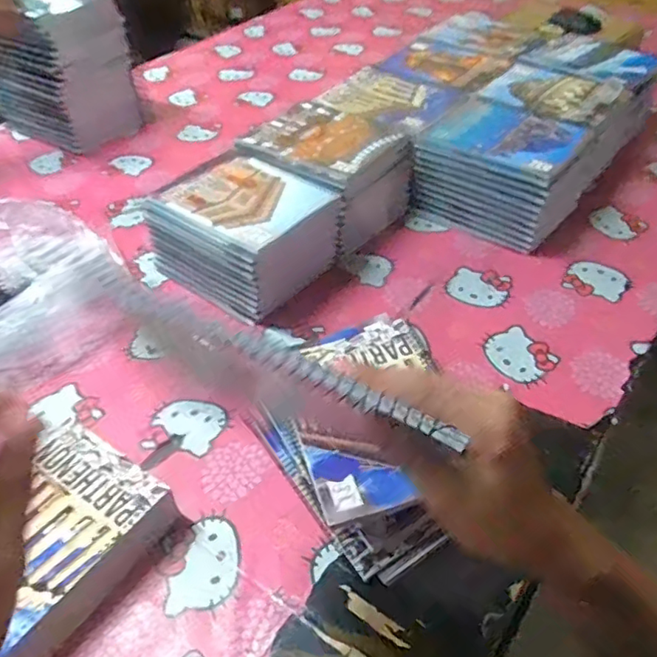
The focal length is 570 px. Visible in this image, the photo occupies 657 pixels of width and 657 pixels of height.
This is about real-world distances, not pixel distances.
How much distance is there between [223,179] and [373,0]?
3.917 feet

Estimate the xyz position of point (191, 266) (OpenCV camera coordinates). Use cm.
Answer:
(-17.3, -7.9, 74.4)

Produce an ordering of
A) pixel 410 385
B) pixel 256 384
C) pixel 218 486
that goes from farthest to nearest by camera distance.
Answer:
pixel 256 384 → pixel 218 486 → pixel 410 385

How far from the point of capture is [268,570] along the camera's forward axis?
501mm

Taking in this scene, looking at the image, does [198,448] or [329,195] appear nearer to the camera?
[198,448]

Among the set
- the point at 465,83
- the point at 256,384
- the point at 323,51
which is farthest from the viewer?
the point at 323,51

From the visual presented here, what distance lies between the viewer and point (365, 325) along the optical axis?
0.629 metres

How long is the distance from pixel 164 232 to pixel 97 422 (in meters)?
0.255

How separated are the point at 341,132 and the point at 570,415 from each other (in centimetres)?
50.1

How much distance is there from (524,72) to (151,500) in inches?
33.92

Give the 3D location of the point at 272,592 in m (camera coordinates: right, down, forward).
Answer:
(-0.047, 0.225, 0.488)

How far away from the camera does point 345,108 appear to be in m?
0.889

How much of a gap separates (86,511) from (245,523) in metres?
0.138

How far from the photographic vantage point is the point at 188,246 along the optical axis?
0.727 metres

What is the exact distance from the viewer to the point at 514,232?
789 mm

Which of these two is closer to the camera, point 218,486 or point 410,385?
point 410,385

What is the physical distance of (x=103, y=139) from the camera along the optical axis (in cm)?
110.5

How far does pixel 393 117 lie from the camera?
34.00 inches

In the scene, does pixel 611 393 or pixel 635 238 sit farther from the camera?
pixel 635 238

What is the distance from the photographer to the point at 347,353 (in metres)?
0.593

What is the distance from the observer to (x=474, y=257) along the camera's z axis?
783 millimetres

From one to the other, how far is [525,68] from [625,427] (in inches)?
41.82

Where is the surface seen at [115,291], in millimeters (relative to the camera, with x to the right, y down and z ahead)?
(-259, -44, 720)
